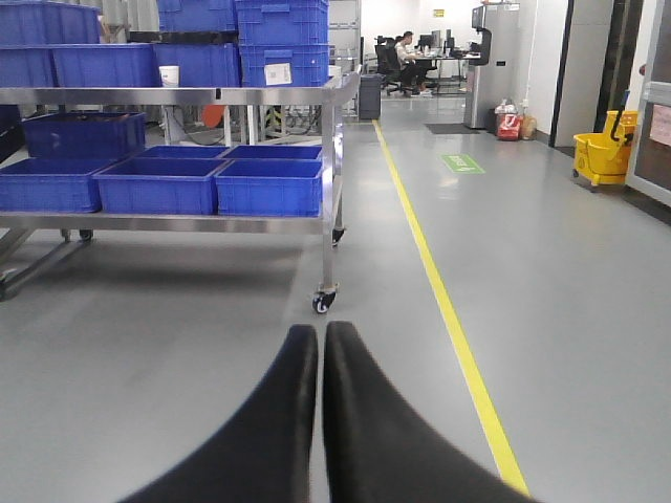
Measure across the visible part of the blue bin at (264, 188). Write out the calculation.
Actual size ≈ 40.3 cm
Opposite edges: (217, 188), (321, 188)
Apparent size = 321 − 217 = 104 px
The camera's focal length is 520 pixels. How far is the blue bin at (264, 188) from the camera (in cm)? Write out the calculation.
Distance = focal length × actual size / apparent size = 520 × 40.3 / 104 = 201.5 cm
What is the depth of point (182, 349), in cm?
182.5
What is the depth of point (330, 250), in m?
1.970
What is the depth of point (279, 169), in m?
2.239
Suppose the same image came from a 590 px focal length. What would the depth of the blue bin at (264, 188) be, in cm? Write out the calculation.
Distance = focal length × actual size / apparent size = 590 × 40.3 / 104 = 228.6 cm
